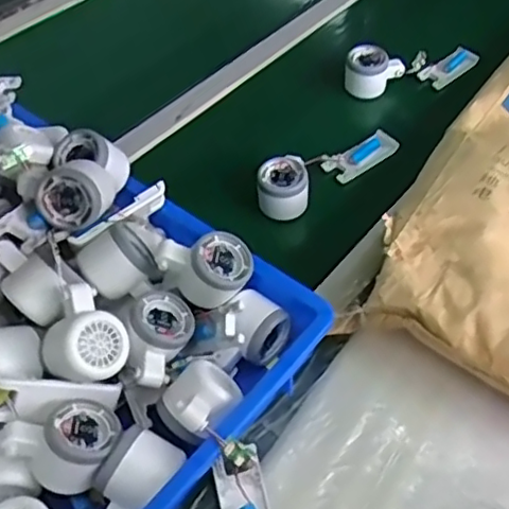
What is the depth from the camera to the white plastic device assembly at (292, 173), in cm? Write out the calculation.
Opposite edges: (260, 210), (382, 129)
Actual span across the view ≈ 18.1 cm
Span in the image = √((382 - 260)² + (210 - 129)²) = 146 px
Focal length ≈ 640 px
Depth = focal length × actual span / span in the image = 640 × 18.1 / 146 = 79.3 cm
